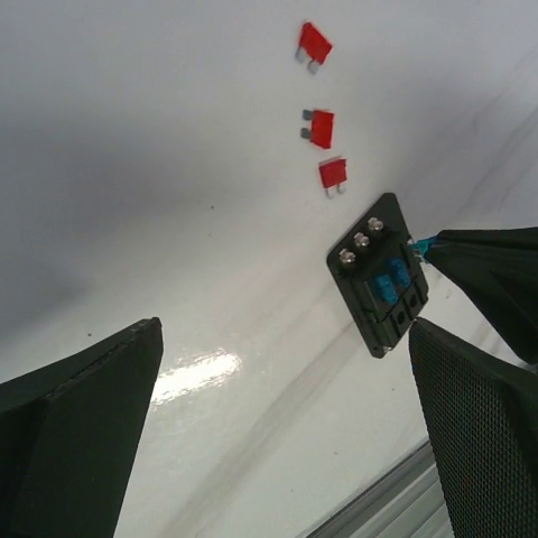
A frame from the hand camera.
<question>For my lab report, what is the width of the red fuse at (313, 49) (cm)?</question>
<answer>~1.7 cm</answer>
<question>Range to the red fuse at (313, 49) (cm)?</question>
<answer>~22.3 cm</answer>
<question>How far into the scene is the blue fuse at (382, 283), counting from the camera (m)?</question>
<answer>~0.246 m</answer>
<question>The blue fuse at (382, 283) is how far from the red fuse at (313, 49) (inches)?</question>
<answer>~5.1 in</answer>
